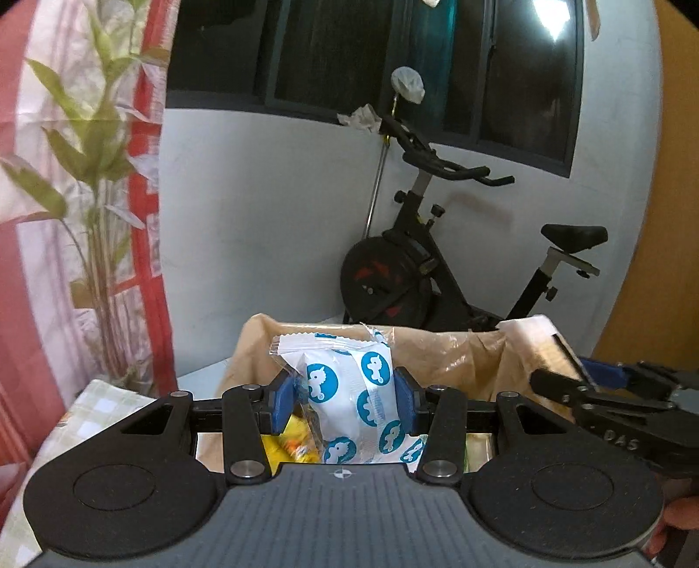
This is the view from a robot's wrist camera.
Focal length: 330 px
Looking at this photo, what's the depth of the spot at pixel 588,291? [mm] 1001 millimetres
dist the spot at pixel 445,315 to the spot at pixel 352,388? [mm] 1152 millimetres
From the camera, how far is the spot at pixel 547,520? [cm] 3.9 centimetres
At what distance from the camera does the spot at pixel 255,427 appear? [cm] 7.6 centimetres
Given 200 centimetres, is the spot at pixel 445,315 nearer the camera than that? yes
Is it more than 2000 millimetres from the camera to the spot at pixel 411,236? no
